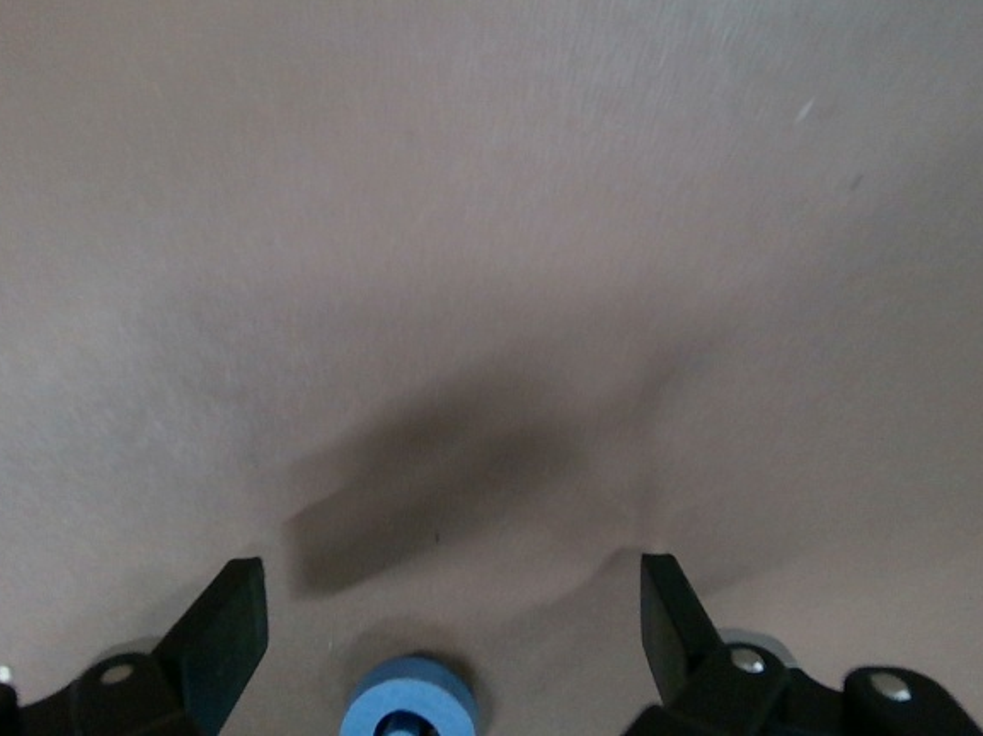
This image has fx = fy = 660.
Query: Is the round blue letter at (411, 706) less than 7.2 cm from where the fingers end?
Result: Yes.
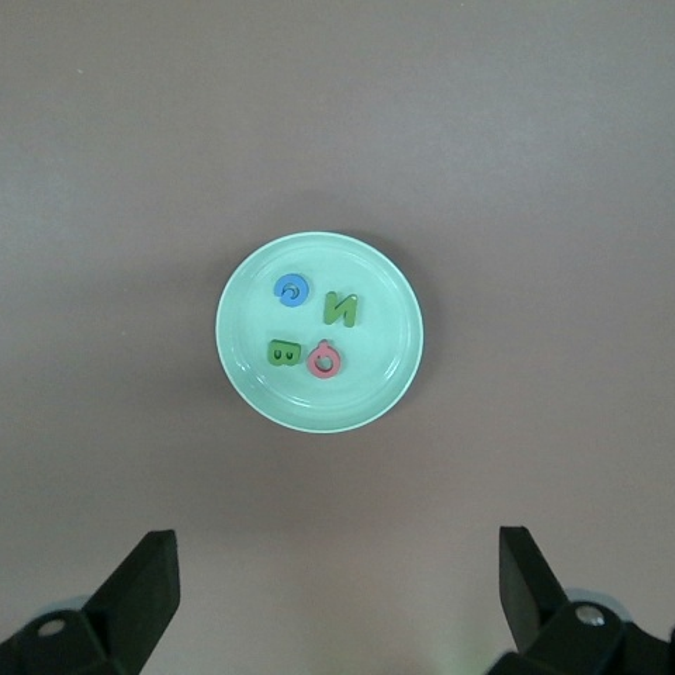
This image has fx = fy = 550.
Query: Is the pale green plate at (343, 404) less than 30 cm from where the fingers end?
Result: No.
